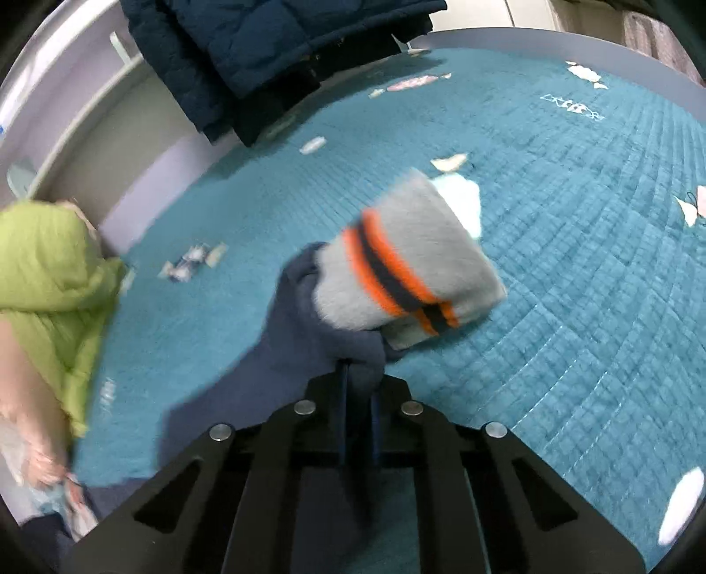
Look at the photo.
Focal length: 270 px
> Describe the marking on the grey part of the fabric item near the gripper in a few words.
orange and black stripes
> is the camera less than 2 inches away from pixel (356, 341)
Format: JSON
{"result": false}
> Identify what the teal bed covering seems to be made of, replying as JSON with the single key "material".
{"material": "quilted fabric"}
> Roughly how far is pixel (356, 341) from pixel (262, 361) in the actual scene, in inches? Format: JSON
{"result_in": 3.4}
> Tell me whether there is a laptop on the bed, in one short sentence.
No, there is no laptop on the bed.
